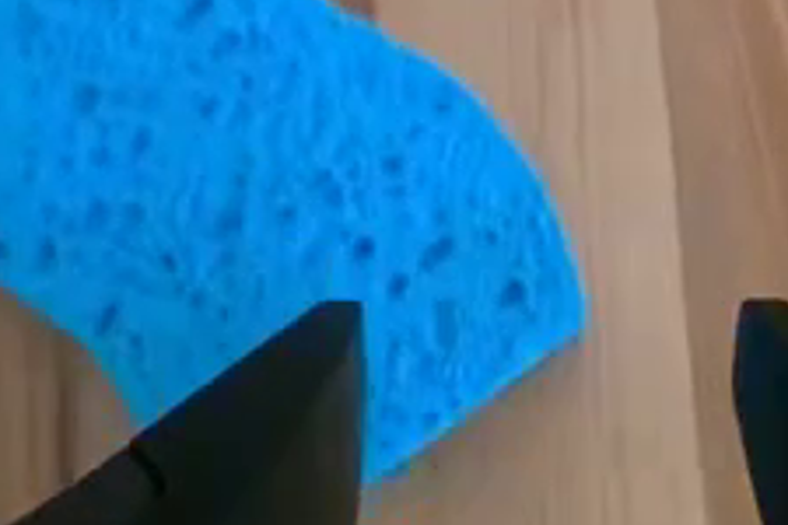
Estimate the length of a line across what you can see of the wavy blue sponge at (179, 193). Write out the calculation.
Real size ≈ 6.1 cm
Opposite edges: (49, 316), (362, 21)
Apparent size = √((362 - 49)² + (316 - 21)²) = 430 px
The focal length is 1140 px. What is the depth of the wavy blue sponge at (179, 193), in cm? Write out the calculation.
Depth = focal length · real size / apparent size = 1140 · 6.1 / 430 = 16.2 cm
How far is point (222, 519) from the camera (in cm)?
6.4
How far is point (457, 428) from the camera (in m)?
0.163
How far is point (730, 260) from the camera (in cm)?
16.7
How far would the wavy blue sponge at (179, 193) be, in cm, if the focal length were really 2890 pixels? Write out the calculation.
Depth = focal length · real size / apparent size = 2890 · 6.1 / 430 = 41.0 cm
